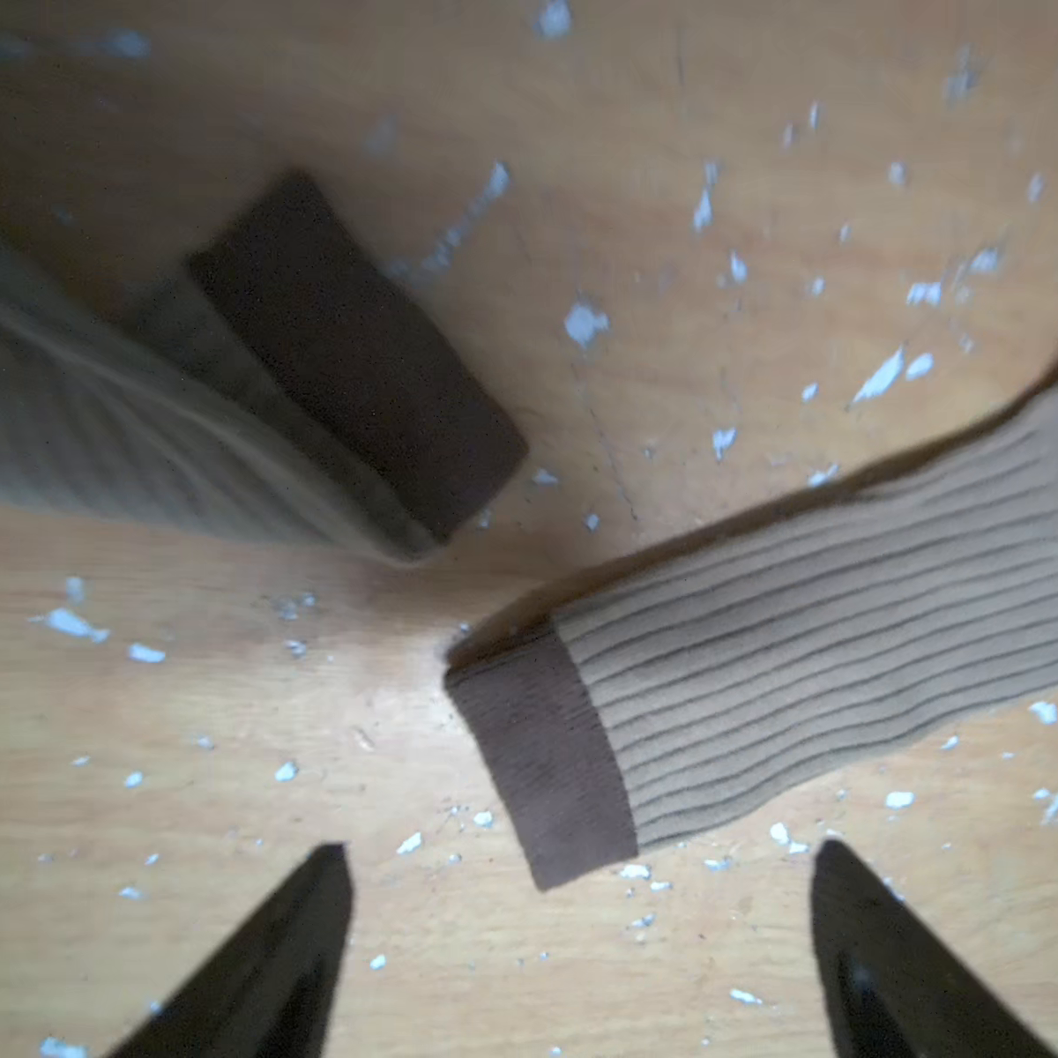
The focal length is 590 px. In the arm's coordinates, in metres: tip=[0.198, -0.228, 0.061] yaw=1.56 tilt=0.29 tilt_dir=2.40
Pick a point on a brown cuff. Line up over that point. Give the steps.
Brown cuff: pixel (519, 696)
Going straight down, the gripper lands at: (516, 698)
Gap right in the image ≈ 0.000 m
Gap up in the image ≈ 0.000 m
Image right, in the arm's axes = (cos(yaw), sin(yaw)) = (cos(1.56), sin(1.56)) = (0.011, 1.000)
Image up, in the arm's axes = (-sin(yaw), cos(yaw)) = (-1.000, 0.011)
Move = gap right × image right + gap up × image up = 0.000 × (0.011, 1.000) + 0.000 × (-1.000, 0.011) = (0.000, 0.000) m
New position = tip + move = (0.198, -0.228) + (0.000, 0.000) = (0.198, -0.228) m
Distance to move = √(0.000² + 0.000²) = 0.000 m
Lined up before the move (within 0.02 m)? 0.000 < 0.02, so yes
